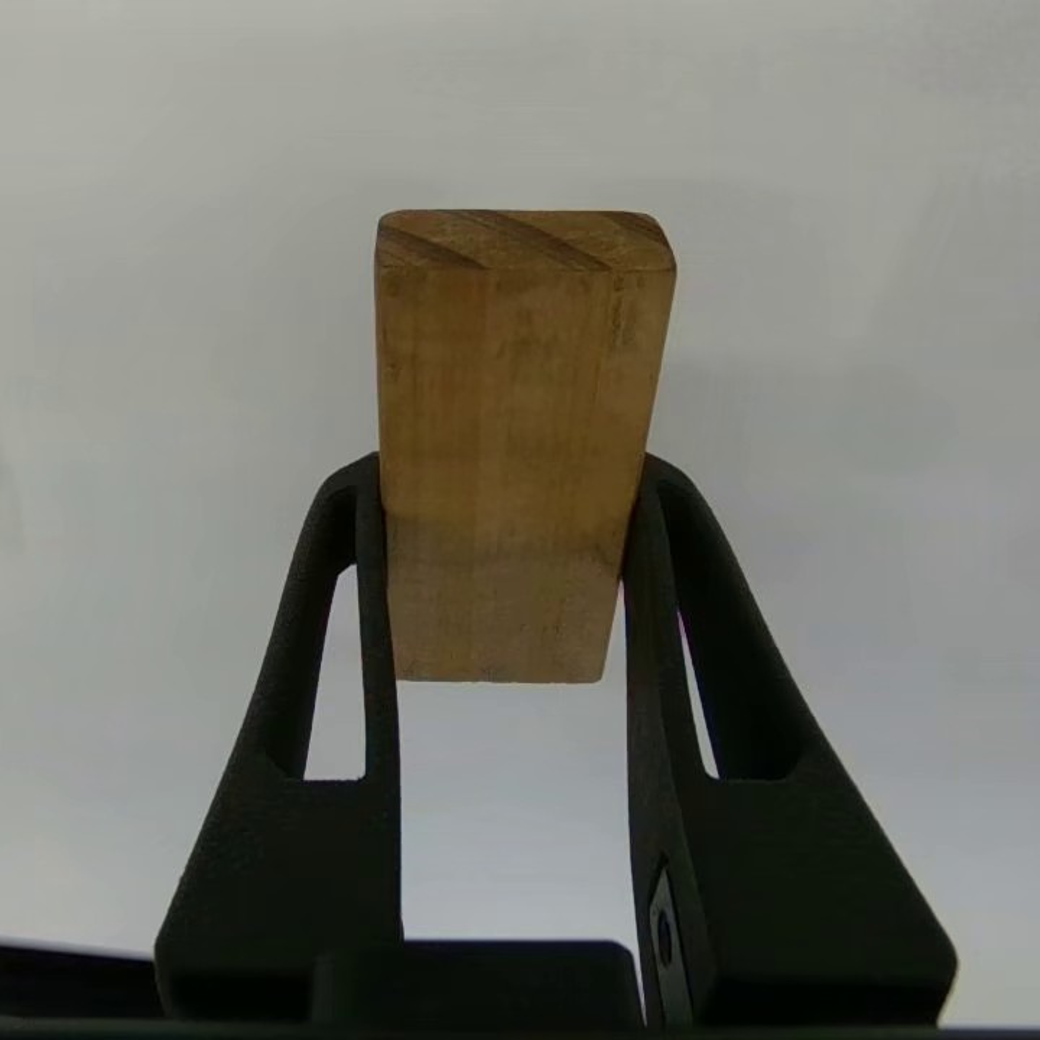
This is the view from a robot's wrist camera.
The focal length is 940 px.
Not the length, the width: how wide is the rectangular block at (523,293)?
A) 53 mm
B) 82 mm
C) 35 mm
C)
